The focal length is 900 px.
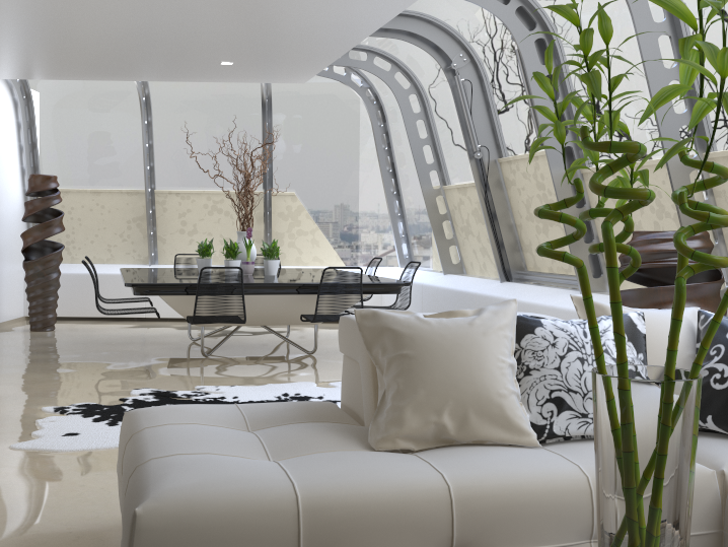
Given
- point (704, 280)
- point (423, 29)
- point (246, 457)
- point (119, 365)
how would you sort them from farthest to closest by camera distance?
point (423, 29) → point (119, 365) → point (704, 280) → point (246, 457)

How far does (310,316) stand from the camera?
787cm

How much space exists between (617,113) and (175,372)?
20.7 feet

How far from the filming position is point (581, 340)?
325 centimetres

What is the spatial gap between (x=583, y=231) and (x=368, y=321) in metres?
1.59

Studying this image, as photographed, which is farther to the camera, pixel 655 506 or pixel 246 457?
pixel 246 457

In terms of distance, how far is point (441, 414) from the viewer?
303 centimetres

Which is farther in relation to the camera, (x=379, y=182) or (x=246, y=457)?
(x=379, y=182)

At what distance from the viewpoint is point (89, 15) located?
710 cm

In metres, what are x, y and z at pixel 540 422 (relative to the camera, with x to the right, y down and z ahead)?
(0.61, 0.52, 3.14)

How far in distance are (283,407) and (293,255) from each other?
337 inches

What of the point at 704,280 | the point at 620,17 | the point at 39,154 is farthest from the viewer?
the point at 39,154

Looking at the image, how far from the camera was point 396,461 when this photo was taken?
2842 mm

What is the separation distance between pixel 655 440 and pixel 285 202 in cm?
1045

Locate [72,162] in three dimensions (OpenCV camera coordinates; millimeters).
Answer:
(-3827, -1451, 11712)

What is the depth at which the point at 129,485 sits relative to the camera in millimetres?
2736

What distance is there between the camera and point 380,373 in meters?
3.25

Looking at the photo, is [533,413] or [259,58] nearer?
[533,413]

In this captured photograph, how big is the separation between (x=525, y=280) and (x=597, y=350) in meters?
6.97

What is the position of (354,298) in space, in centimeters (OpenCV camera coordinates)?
(-8, 21, 754)

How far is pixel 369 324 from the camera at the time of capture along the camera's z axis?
10.8 feet

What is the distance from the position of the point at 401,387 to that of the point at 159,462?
2.75 ft

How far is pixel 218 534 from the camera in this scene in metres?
2.46
